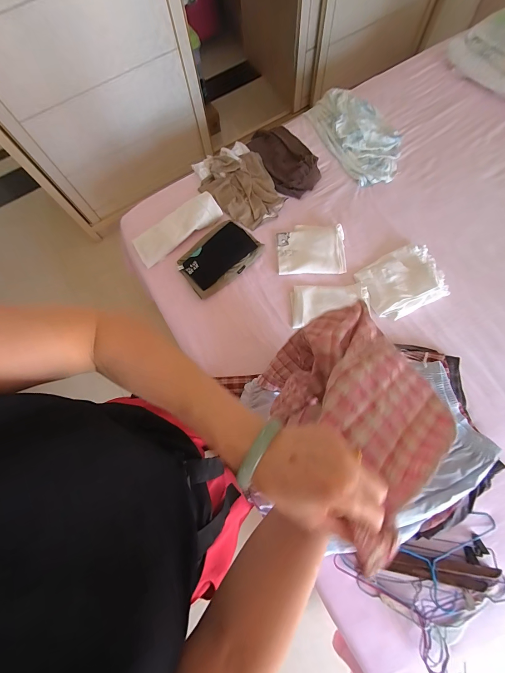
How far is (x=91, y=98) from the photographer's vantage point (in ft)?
3.68

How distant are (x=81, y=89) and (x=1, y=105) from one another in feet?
0.92

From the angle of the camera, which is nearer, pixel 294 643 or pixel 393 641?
pixel 393 641

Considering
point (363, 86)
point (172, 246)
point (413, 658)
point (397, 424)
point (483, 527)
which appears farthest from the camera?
point (363, 86)

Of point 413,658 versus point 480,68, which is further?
point 480,68

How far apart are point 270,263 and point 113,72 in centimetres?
98.1

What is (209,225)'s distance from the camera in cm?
105.4

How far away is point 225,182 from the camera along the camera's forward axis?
1.13 metres

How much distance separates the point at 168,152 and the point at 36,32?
58.7 centimetres

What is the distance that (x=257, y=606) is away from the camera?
0.26 meters

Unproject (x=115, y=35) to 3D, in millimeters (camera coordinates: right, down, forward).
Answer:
(-495, -1084, 1013)

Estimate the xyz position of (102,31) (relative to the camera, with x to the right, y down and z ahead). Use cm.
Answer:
(-52.7, -107.2, 98.8)

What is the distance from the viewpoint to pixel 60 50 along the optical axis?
97.0cm

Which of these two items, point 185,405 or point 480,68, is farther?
point 480,68

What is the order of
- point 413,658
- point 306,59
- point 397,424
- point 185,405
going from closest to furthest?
point 185,405 < point 397,424 < point 413,658 < point 306,59

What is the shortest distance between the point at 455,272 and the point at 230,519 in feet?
3.37

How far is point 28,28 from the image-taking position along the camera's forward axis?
883 mm

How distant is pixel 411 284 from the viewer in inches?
36.22

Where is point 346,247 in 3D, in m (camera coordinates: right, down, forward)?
(0.338, -0.320, 1.013)

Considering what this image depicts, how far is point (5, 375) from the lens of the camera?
207mm

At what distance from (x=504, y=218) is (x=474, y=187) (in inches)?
6.24

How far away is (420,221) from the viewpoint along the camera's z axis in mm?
1025

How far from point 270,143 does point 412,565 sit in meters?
1.44
